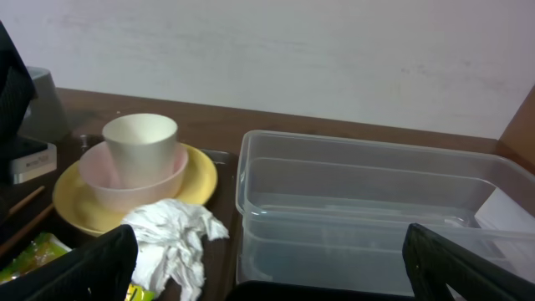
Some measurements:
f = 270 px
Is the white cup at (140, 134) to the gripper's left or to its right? left
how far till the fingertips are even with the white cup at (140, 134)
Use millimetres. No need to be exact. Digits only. 223
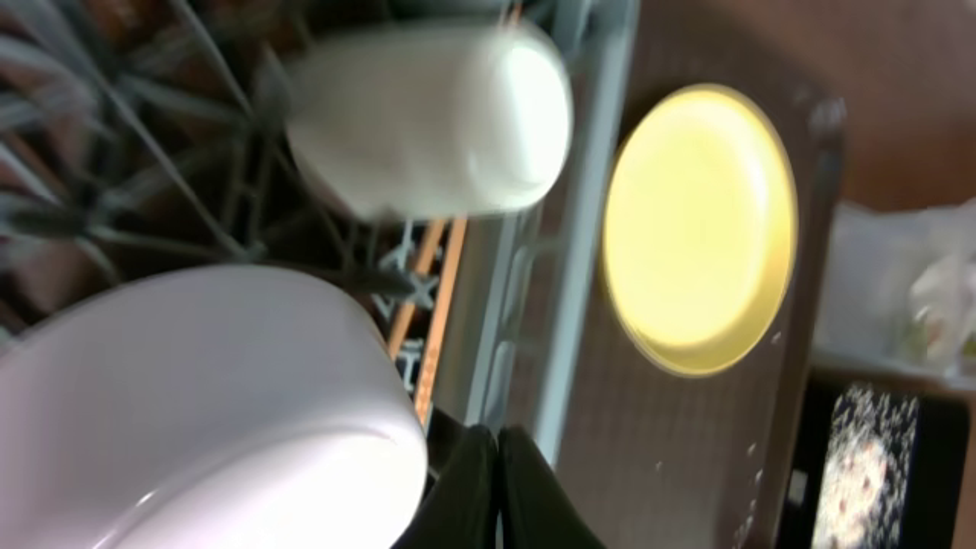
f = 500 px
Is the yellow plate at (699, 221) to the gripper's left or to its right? right
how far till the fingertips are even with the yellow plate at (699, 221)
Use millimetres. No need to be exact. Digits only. 262
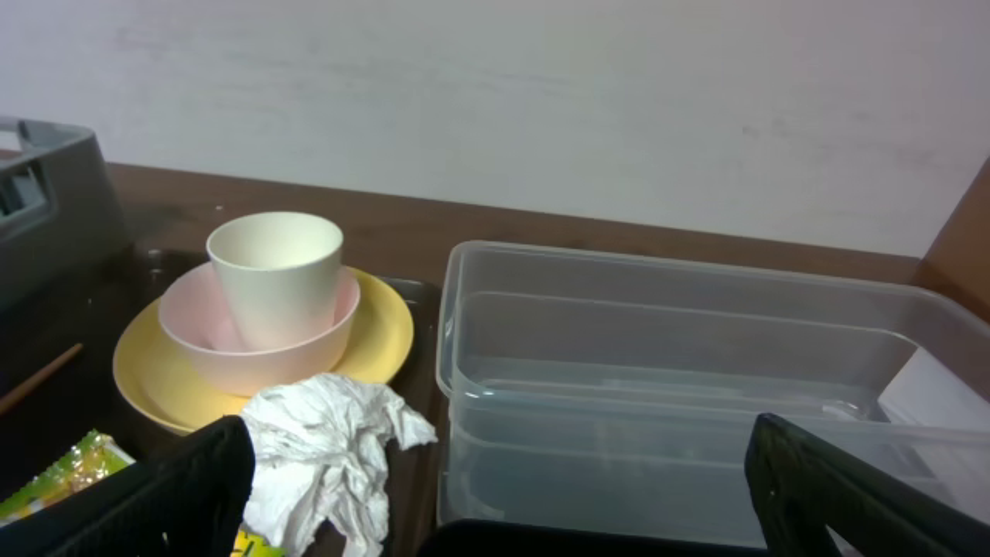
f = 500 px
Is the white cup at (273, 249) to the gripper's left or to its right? left
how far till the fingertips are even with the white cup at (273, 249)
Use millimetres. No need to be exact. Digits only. 227
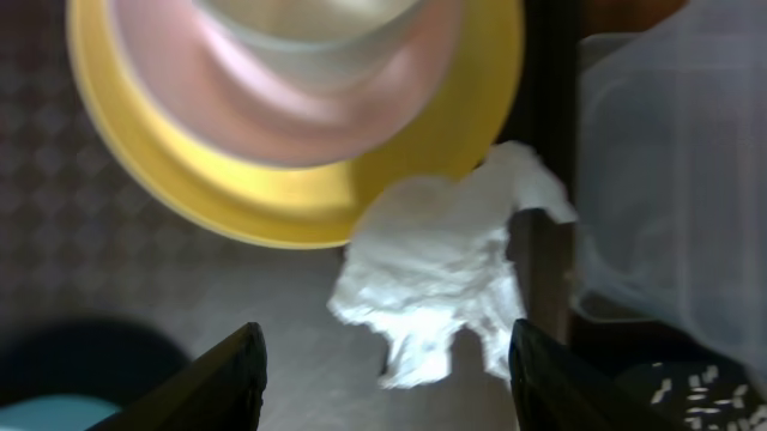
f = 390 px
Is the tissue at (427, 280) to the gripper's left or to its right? right
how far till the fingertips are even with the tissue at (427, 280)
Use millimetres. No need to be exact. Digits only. 62
